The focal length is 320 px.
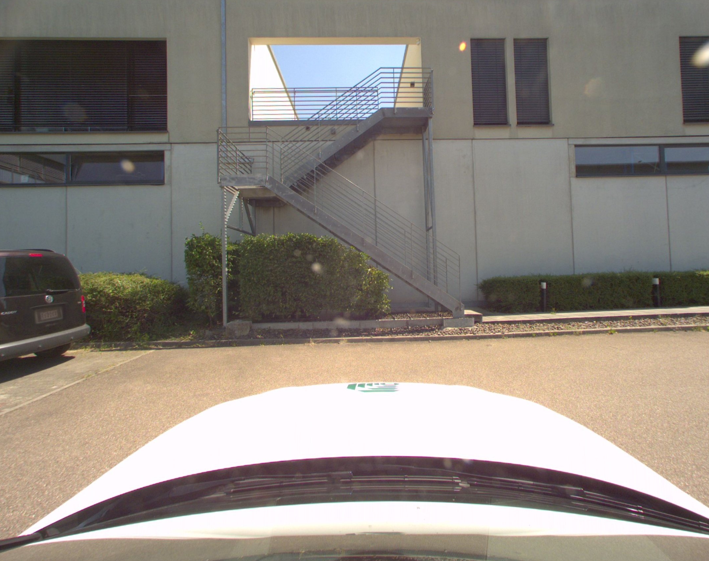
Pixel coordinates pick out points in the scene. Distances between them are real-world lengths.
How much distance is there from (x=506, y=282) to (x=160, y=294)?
806 cm

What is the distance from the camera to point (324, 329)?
697 cm

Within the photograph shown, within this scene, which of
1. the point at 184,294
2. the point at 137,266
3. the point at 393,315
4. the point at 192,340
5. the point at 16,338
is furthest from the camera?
the point at 137,266

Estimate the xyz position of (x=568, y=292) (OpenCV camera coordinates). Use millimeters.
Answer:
(5409, 289, 7875)

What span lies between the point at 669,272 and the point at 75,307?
522 inches

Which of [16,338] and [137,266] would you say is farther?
[137,266]

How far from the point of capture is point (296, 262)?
686 cm

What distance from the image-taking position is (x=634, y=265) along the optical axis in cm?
901

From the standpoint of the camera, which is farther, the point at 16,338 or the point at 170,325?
the point at 170,325

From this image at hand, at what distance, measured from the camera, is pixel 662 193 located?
8896mm

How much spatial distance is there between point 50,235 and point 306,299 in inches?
312

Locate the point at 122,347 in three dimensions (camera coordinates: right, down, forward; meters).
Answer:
(-4.44, 1.26, 6.46)

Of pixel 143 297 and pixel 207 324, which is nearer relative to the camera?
pixel 143 297

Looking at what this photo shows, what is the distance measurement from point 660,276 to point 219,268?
10.8m

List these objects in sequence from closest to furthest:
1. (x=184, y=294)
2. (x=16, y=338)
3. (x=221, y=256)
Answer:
(x=16, y=338) < (x=221, y=256) < (x=184, y=294)

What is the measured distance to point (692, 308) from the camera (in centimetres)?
742

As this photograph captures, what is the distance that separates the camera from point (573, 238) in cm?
901

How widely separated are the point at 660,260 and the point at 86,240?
16.5m

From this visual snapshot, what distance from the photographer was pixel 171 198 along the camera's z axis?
9.15m

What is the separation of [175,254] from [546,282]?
394 inches

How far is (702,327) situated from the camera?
6.28m

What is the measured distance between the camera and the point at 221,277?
722cm

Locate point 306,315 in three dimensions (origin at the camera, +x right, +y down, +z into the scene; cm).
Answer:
(-111, 81, 772)
